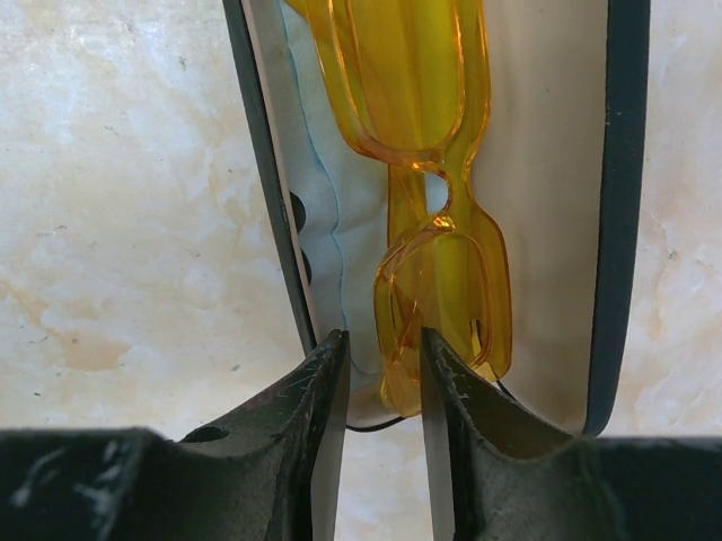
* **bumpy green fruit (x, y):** No bumpy green fruit visible.
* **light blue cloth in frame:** True.
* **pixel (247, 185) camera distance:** 6 in.
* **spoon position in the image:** Not found.
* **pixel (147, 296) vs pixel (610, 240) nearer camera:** Pixel (610, 240).
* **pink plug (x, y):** No pink plug visible.
